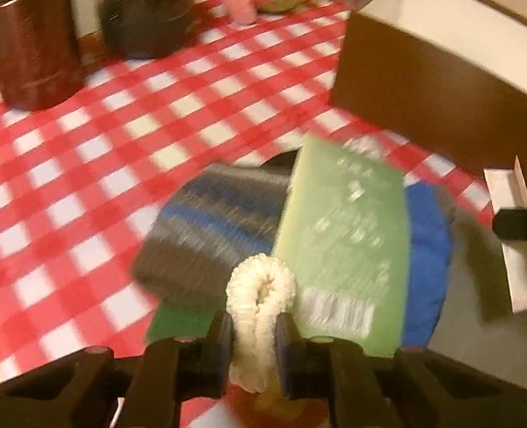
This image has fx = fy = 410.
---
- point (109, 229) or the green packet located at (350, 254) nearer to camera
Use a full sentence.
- Looking at point (109, 229) and the green packet located at (350, 254), the camera sits closer to the green packet located at (350, 254).
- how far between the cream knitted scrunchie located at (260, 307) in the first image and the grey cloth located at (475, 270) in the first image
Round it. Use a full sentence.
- In the real scene, the cream knitted scrunchie located at (260, 307) in the first image and the grey cloth located at (475, 270) in the first image are separated by 22 cm, point to point.
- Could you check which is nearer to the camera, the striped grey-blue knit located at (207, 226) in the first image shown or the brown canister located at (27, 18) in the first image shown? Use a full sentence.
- The striped grey-blue knit located at (207, 226) in the first image shown and the brown canister located at (27, 18) in the first image shown differ in depth, and the closer of them is the striped grey-blue knit.
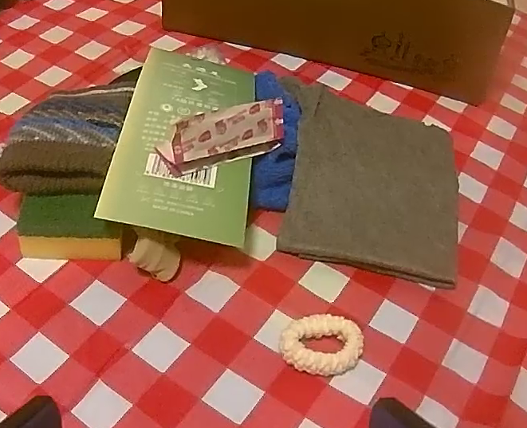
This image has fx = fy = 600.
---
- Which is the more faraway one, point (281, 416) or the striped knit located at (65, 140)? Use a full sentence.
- Comparing the striped knit located at (65, 140) and point (281, 416), the more distant object is the striped knit located at (65, 140).
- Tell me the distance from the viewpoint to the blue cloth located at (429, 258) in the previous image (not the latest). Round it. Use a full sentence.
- From the look of it, the blue cloth located at (429, 258) in the previous image (not the latest) is 29 cm from the camera.
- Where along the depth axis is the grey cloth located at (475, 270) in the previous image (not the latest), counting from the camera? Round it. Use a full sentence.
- The depth at the grey cloth located at (475, 270) in the previous image (not the latest) is 29 cm.
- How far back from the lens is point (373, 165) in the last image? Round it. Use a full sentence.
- The camera sees point (373, 165) in the last image at a depth of 46 cm.
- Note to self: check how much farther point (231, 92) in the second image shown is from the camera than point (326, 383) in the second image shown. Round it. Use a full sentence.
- The depth of point (231, 92) in the second image shown exceeds that of point (326, 383) in the second image shown by 13 cm.
